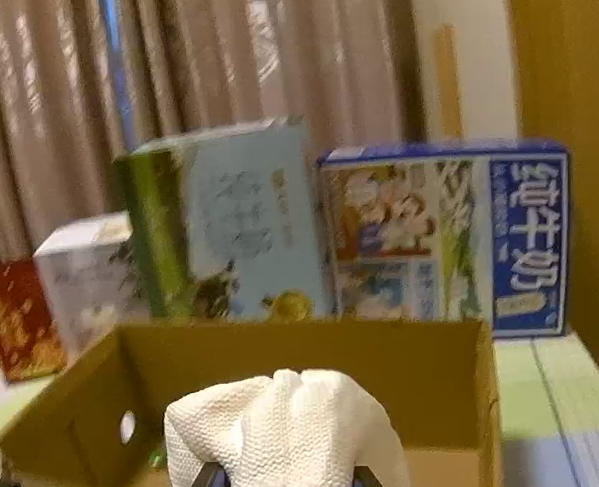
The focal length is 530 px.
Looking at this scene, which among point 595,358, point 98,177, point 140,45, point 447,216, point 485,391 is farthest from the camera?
point 98,177

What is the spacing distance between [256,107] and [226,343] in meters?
1.112

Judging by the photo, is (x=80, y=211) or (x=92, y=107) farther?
(x=80, y=211)

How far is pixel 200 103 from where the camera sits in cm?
146.9

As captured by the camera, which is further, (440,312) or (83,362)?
(440,312)

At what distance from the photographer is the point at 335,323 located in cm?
42.9

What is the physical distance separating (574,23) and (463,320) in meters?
0.458

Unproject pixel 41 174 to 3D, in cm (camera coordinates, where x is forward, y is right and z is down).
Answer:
(155.0, -79.7, -24.2)

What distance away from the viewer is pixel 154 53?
55.98 inches

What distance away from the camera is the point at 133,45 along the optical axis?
1408 millimetres

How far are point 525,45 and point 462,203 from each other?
0.236 m

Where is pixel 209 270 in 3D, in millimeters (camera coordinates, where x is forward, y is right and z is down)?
(598, -100, 30)

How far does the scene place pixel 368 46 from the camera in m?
1.411

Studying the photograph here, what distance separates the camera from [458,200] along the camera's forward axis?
57.9cm

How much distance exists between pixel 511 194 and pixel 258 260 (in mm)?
289

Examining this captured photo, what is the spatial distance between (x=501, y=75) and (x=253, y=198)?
0.384 m

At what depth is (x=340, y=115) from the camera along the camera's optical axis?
4.917 ft

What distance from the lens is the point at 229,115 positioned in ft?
4.938

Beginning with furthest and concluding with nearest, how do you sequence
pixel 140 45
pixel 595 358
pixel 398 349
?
pixel 140 45, pixel 595 358, pixel 398 349

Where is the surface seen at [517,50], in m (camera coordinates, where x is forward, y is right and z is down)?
(0.612, 0.269, -0.252)

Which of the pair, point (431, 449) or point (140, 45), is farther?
point (140, 45)

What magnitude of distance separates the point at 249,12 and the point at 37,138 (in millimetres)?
738

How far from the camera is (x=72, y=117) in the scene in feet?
4.952
